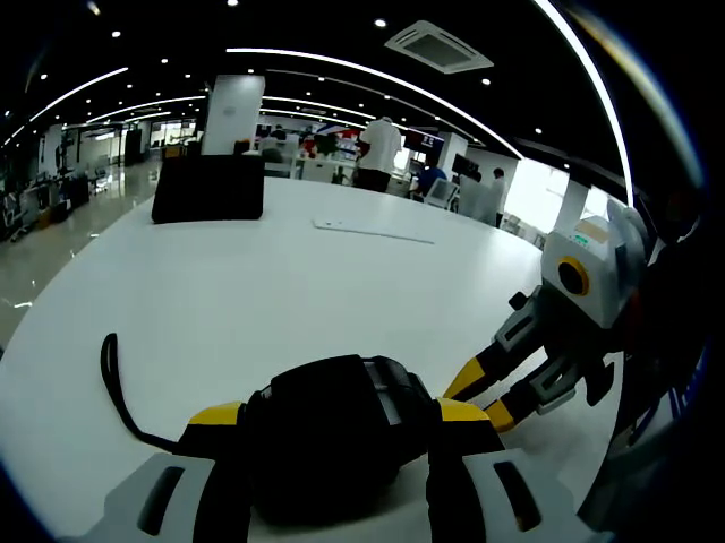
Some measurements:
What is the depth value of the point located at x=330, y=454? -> From the lens, the point located at x=330, y=454 is about 67 millimeters away.
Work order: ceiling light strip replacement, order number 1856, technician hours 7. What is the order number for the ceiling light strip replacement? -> The order number is 1856.
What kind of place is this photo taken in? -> A large open-plan office
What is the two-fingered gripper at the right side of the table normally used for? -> It is normally used for grasping and holding objects.
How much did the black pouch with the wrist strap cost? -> I can't tell its price from the photo.
